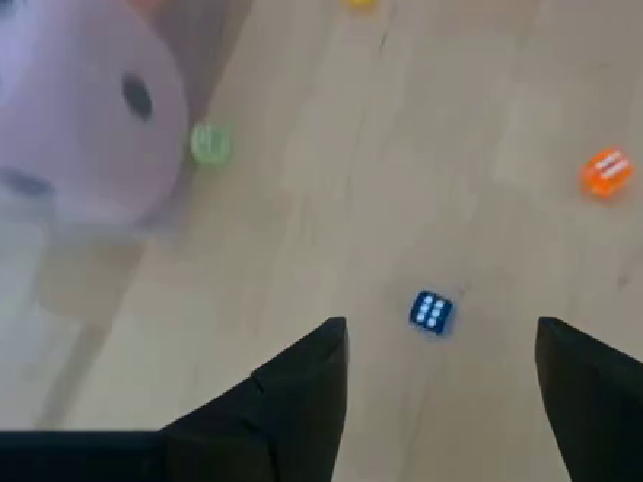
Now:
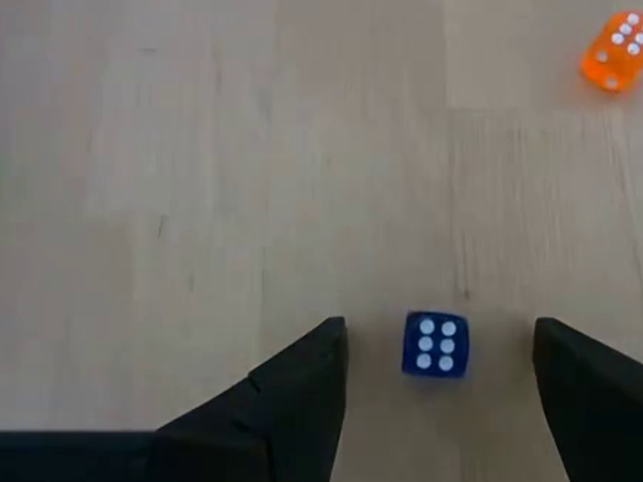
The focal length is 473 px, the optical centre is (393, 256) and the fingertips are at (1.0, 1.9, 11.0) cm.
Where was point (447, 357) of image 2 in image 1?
[433, 318]
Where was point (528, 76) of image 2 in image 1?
[547, 173]
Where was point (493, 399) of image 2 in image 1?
[464, 354]
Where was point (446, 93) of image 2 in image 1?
[492, 170]
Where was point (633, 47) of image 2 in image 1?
[610, 172]
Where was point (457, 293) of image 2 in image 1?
[456, 289]
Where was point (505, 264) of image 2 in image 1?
[491, 281]
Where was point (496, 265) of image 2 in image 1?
[486, 281]
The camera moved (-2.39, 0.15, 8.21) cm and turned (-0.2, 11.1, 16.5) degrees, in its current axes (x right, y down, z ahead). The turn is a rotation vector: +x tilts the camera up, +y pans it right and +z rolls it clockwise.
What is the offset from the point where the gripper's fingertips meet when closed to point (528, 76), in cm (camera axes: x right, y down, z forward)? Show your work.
Match in image 1: (547, 173)
Lens distortion: small
With the camera's turn undone = (547, 173) rotated by (0.2, -11.1, -16.5) degrees = (423, 148)
Shift in x = 423 - 528 = -105 px
Pixels from centre = 423 - 393 = 30 px
Depth = (focal length · move right - pixels from centre · move ahead) / shift = (473 · (-2.39) - 30 · 8.21) / (-105) = (-1130.47 - 246.3) / (-105) = -1376.77 / (-105) = 13.1 cm
Right of the camera = (x - centre x) · depth / focal length = (528 - 393) · 13.1 / 473 = 3.7 cm
Down from the camera = (y - centre y) · depth / focal length = (76 - 256) · 13.1 / 473 = -5.0 cm
Offset = (right, down, depth) - fingertips = (3.7, -5.0, 13.1) - (1.0, 1.9, 11.0) = (2.7, -6.9, 2.1) cm
Would the fingertips close on that exact spot? no
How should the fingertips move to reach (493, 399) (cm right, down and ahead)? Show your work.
Match in image 1: (464, 354)
Lens distortion: small
With the camera's turn undone = (464, 354) rotated by (0.2, -11.1, -16.5) degrees = (397, 340)
Shift in x = 397 - 493 = -96 px
Pixels from centre = 397 - 393 = 4 px
Depth = (focal length · move right - pixels from centre · move ahead) / shift = (473 · (-2.39) - 4 · 8.21) / (-96) = (-1130.47 - 32.84) / (-96) = -1163.31 / (-96) = 12.1 cm
Right of the camera = (x - centre x) · depth / focal length = (493 - 393) · 12.1 / 473 = 2.6 cm
Down from the camera = (y - centre y) · depth / focal length = (399 - 256) · 12.1 / 473 = 3.7 cm
Offset = (right, down, depth) - fingertips = (2.6, 3.7, 12.1) - (1.0, 1.9, 11.0) = (1.6, 1.8, 1.1) cm
Would the fingertips close on that exact spot? no
